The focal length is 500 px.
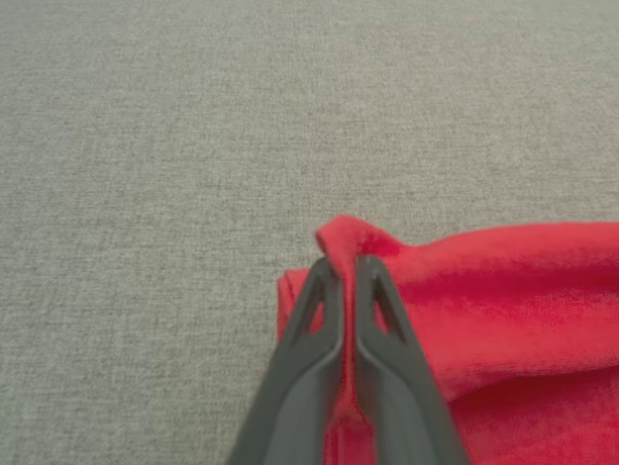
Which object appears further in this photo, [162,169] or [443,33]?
[443,33]

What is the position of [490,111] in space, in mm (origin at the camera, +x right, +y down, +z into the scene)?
(84, -56, 224)

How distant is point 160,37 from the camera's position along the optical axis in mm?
276

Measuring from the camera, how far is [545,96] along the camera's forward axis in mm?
232

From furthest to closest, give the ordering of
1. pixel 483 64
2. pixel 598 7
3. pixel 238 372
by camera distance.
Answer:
pixel 598 7, pixel 483 64, pixel 238 372

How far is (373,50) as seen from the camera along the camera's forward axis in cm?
26.4

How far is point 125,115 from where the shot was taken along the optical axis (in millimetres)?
222

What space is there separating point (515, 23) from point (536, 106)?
9.9 centimetres

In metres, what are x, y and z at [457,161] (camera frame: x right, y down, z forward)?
(0.061, -0.030, 0.200)

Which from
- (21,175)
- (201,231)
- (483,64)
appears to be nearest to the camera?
(201,231)

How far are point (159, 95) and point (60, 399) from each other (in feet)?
0.480

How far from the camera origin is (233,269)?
6.47 inches

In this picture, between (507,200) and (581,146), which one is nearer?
(507,200)

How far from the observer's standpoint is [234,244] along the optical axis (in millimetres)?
171

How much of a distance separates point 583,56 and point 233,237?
223 millimetres

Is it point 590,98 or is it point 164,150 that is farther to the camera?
point 590,98

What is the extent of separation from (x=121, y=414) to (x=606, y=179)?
0.194 metres

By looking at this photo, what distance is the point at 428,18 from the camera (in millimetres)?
300

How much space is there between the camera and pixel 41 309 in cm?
15.5

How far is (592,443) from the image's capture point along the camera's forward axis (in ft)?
0.388

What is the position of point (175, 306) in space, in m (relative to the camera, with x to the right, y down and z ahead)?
(-0.042, 0.023, 0.155)

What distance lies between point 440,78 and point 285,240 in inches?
5.14

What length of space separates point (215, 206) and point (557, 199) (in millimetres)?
130
